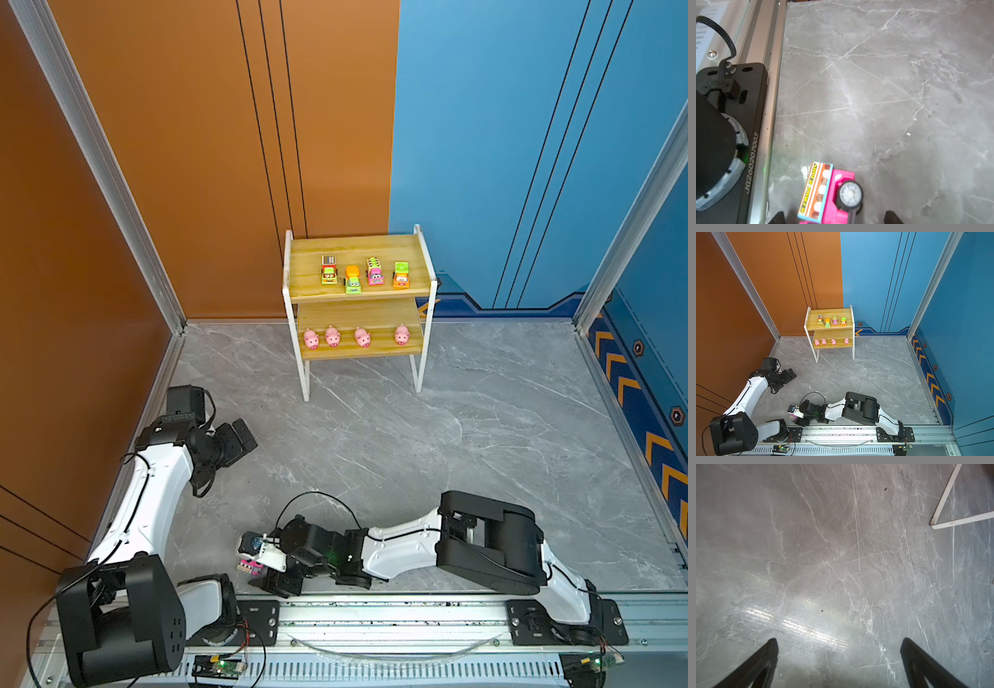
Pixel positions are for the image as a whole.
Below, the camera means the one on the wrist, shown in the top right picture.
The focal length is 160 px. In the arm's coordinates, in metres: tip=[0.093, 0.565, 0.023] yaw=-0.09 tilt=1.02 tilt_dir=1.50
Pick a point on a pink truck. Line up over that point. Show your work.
Pink truck: pixel (829, 212)
Going straight down, the gripper lands at: (832, 219)
Offset right in the image ≈ -0.001 m
Offset up in the image ≈ 0.002 m
Image right, in the arm's axes = (cos(yaw), sin(yaw)) = (cos(-0.09), sin(-0.09)) = (0.996, -0.090)
Image up, in the arm's axes = (-sin(yaw), cos(yaw)) = (0.090, 0.996)
Move = offset right × image right + offset up × image up = -0.001 × (0.996, -0.090) + 0.002 × (0.090, 0.996) = (-0.001, 0.002) m
Goal = tip + move = (0.093, 0.565) + (-0.001, 0.002) = (0.092, 0.567) m
Length of the move = √((-0.001)² + 0.002²) = 0.002 m
Lined up to begin with (within 0.02 m)? 0.002 < 0.02, so yes
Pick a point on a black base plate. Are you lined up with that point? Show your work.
Black base plate: pixel (751, 162)
Going straight down, the gripper lands at: (832, 219)
Offset right in the image ≈ -0.062 m
Offset up in the image ≈ 0.037 m
Image right, in the arm's axes = (cos(yaw), sin(yaw)) = (cos(-0.09), sin(-0.09)) = (0.996, -0.090)
Image up, in the arm's axes = (-sin(yaw), cos(yaw)) = (0.090, 0.996)
Move = offset right × image right + offset up × image up = -0.062 × (0.996, -0.090) + 0.037 × (0.090, 0.996) = (-0.058, 0.042) m
Goal = tip + move = (0.093, 0.565) + (-0.058, 0.042) = (0.035, 0.607) m
Length of the move = √((-0.058)² + 0.042²) = 0.072 m
Lined up (within 0.02 m)? 0.072 ≥ 0.02, so no
